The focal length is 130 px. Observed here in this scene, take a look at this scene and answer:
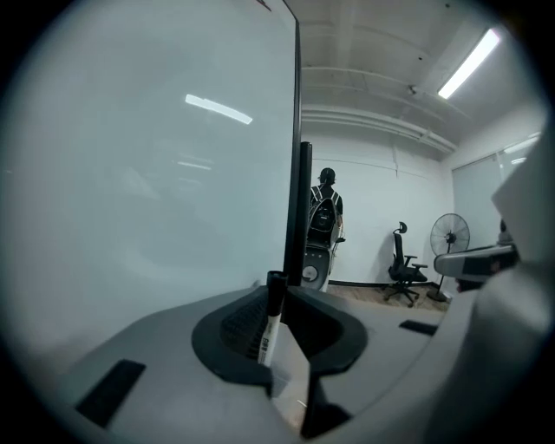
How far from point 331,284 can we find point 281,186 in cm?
249.6

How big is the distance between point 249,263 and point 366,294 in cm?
262.2

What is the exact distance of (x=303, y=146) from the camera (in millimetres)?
174

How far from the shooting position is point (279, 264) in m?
0.157

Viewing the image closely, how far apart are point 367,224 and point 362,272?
34.79 inches

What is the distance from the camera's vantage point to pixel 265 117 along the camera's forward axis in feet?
0.354

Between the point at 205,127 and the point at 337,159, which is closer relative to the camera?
the point at 205,127

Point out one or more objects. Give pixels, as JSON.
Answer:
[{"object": "whiteboard marker", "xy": [270, 320]}]

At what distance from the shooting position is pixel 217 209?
0.078 m

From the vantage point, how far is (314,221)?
1.196 meters

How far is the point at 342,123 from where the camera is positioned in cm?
176.4

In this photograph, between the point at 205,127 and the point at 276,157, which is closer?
the point at 205,127

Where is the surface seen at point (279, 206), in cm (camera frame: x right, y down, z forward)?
(0.2, -1.7, 14.6)

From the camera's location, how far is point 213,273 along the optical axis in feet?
0.255

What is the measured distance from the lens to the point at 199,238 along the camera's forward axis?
2.69 inches

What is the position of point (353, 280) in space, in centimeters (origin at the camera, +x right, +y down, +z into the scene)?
(137.3, 107.2, 207.7)

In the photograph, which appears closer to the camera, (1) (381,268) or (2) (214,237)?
(2) (214,237)

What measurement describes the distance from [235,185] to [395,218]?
2825 mm
